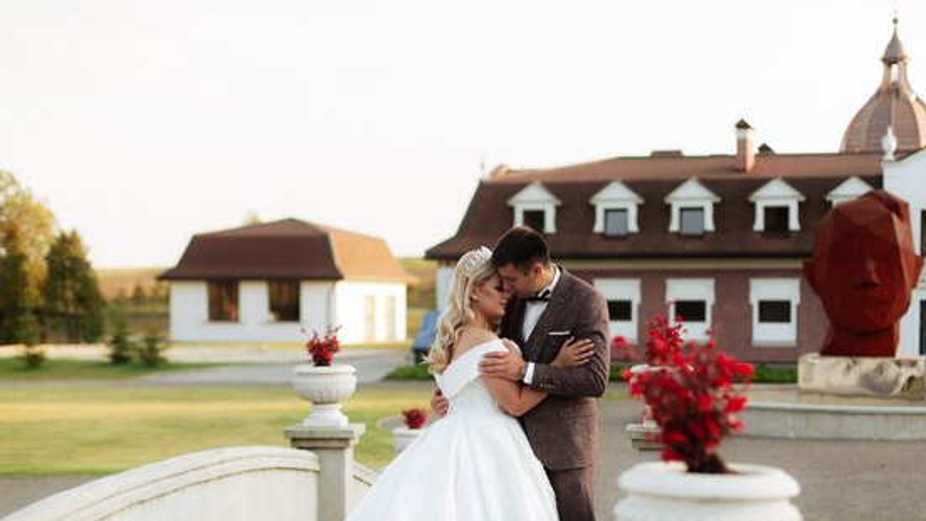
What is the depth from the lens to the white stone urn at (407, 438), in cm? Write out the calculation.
Edges: (394, 452), (422, 429)
True size across the line of sight ≈ 38.9 cm
Size in pixels = √((422 - 394)² + (452 - 429)²) = 36 px
Focal length ≈ 1240 px
Depth = focal length × true size / size in pixels = 1240 × 38.9 / 36 = 1339.9 cm
